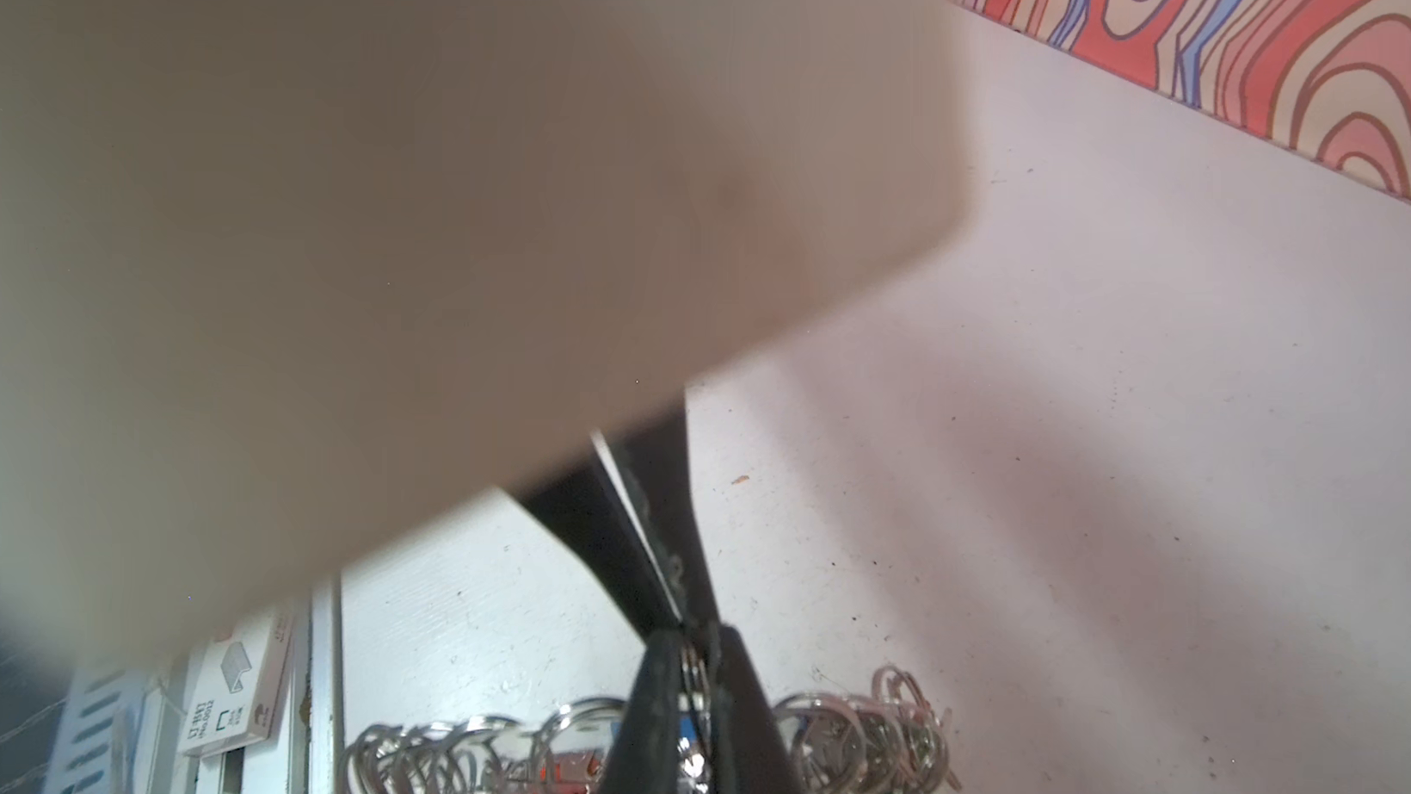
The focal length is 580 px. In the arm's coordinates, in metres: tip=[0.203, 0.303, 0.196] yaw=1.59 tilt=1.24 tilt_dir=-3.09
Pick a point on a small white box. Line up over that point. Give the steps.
Small white box: at (237, 690)
Going straight down, the gripper lands at: (678, 660)
Offset right in the picture ≈ -0.221 m
Offset up in the picture ≈ 0.046 m, after correcting for the viewing angle (in raw pixels, the point is below the landing spot)
Picture right, in the arm's axes = (cos(yaw), sin(yaw)) = (cos(1.59), sin(1.59)) = (-0.019, 1.000)
Picture up, in the arm's axes = (-sin(yaw), cos(yaw)) = (-1.000, -0.019)
Move = offset right × picture right + offset up × picture up = -0.221 × (-0.019, 1.000) + 0.046 × (-1.000, -0.019) = (-0.042, -0.222) m
Target = tip + move = (0.203, 0.303) + (-0.042, -0.222) = (0.161, 0.081) m
Length of the move = √((-0.042)² + (-0.222)²) = 0.226 m
Lined up before the move (within 0.02 m)? 0.226 ≥ 0.02, so no
